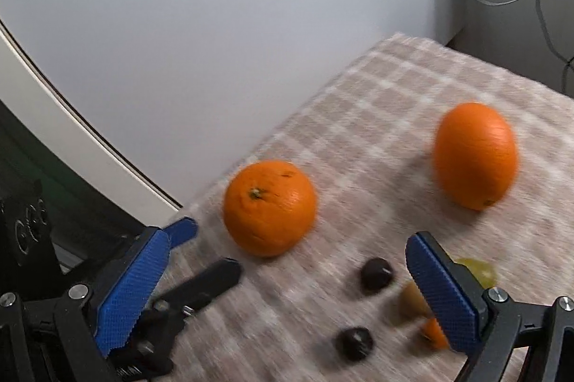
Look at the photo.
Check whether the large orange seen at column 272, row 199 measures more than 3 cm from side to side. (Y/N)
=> Y
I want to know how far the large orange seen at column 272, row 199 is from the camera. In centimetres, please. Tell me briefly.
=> Around 19.2 cm.
